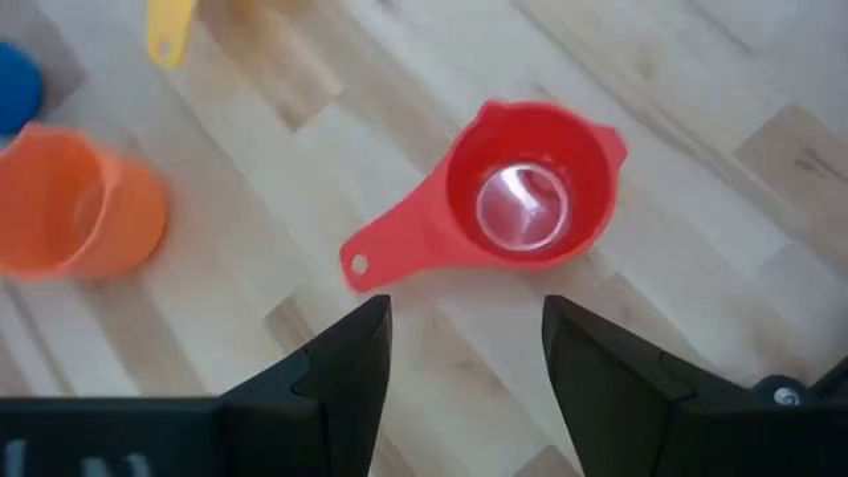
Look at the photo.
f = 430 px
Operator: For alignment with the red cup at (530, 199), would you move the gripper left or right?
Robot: right
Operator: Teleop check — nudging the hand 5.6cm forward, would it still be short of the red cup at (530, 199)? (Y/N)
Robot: Y
